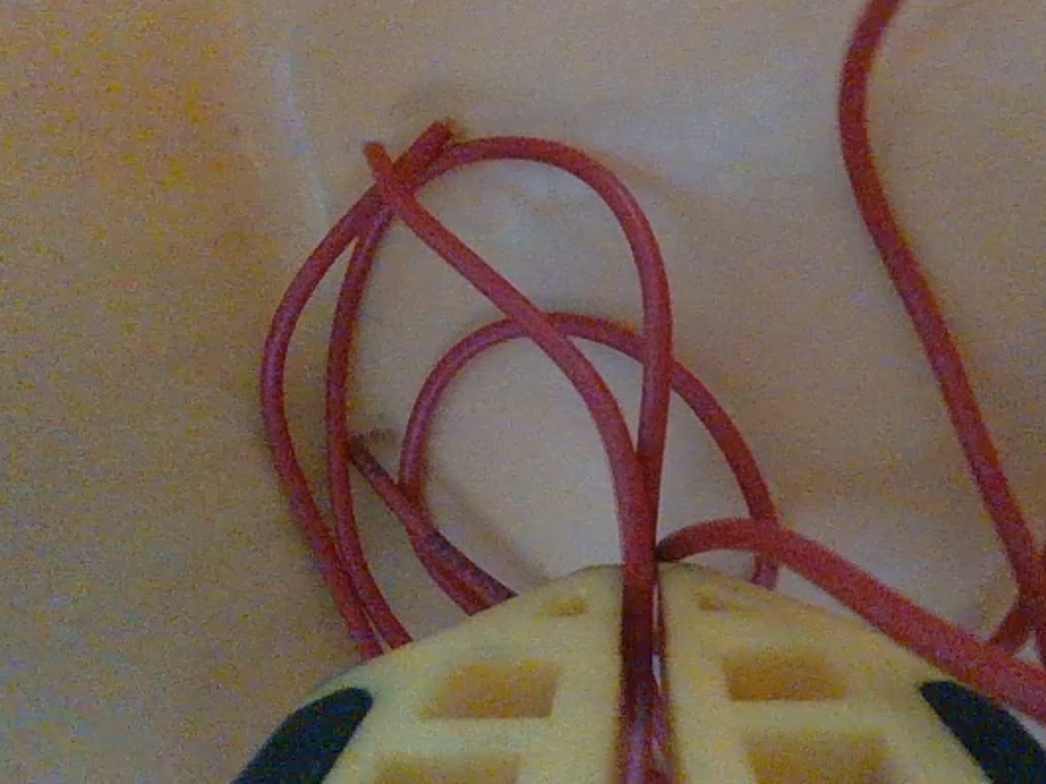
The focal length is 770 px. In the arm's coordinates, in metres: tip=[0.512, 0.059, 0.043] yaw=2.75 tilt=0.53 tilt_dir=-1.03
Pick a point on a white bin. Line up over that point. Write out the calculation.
White bin: at (229, 10)
Going straight down, the gripper lands at: (706, 530)
Error right in the image: about -0.074 m
Error up in the image: about 0.080 m
Image right, in the arm's axes = (cos(yaw), sin(yaw)) = (cos(2.75), sin(2.75)) = (-0.924, 0.382)
Image up, in the arm's axes = (-sin(yaw), cos(yaw)) = (-0.382, -0.924)
Move = error right * image right + error up * image up = -0.074 * (-0.924, 0.382) + 0.080 * (-0.382, -0.924) = (0.038, -0.102) m
Target = tip + move = (0.512, 0.059) + (0.038, -0.102) = (0.550, -0.043) m
Length of the move = sqrt(0.038^2 + (-0.102)^2) = 0.109 m
Lined up to begin with (within 0.02 m)? 0.109 >= 0.02, so no
